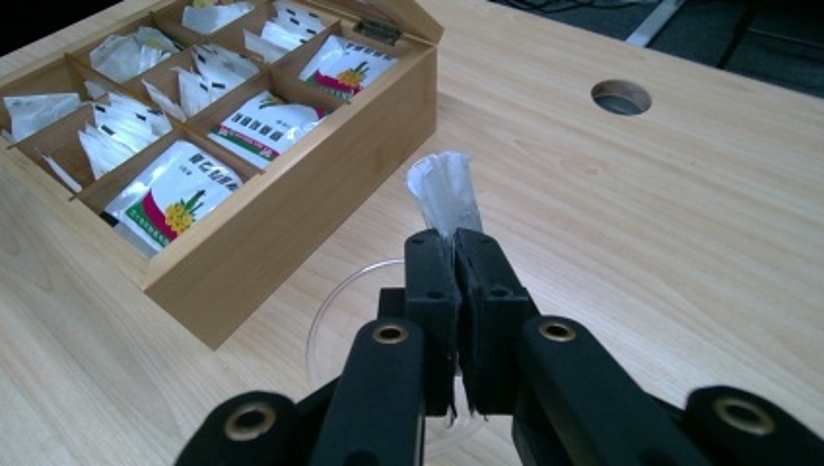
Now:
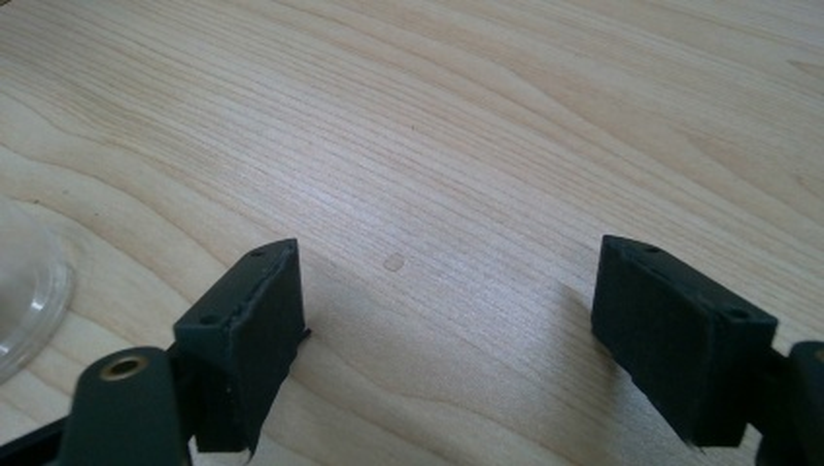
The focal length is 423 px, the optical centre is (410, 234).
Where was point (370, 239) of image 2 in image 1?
hidden
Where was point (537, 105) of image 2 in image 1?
[678, 306]
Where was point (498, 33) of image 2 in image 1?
[648, 252]
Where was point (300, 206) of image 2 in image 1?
hidden
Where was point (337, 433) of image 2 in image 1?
out of view
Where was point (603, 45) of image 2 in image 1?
[712, 264]
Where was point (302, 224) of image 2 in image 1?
hidden
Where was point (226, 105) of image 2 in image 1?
hidden
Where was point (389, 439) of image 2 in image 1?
out of view
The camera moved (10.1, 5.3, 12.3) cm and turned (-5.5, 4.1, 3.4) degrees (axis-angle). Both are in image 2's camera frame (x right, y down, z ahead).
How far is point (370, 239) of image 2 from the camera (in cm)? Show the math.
Match in image 1: hidden, so can't triangulate
Depth by eye: about 11.5 cm
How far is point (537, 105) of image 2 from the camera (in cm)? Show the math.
Match in image 1: (678, 306)
Lens distortion: small
Without the rotation = (678, 306) rotated by (5.5, -4.1, -3.4) degrees = (637, 248)
Parallax in y = 248 - 105 = 143 px
Pixels from centre = 248 - 234 = 14 px
Depth = (focal length * move down - pixels from centre * move ahead) / parallax = (423 * 5.3 - 14 * 12.3) / 143 = (2241.9 - 172.2) / 143 = 2069.7 / 143 = 14.5 cm
